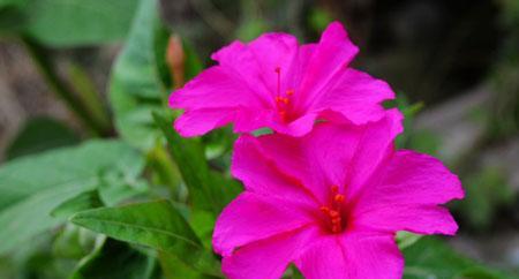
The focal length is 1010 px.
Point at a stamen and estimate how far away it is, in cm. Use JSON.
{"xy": [335, 211], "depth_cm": 13.0}
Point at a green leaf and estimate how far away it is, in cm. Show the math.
Pixel: (150, 230)
Endpoints: (75, 215), (215, 259)
Apparent size = √((215 − 75)² + (259 − 215)²) = 147 px
Real size ≈ 1.9 cm
Distance = focal length × real size / apparent size = 1010 × 1.9 / 147 = 13.1 cm
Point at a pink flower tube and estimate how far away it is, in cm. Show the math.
Pixel: (280, 87)
Endpoints: (170, 98), (384, 82)
Apparent size = √((384 − 170)² + (98 − 82)²) = 215 px
Real size ≈ 2.9 cm
Distance = focal length × real size / apparent size = 1010 × 2.9 / 215 = 13.6 cm
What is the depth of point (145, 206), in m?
0.130
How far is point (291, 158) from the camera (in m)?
0.129
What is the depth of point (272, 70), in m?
0.141
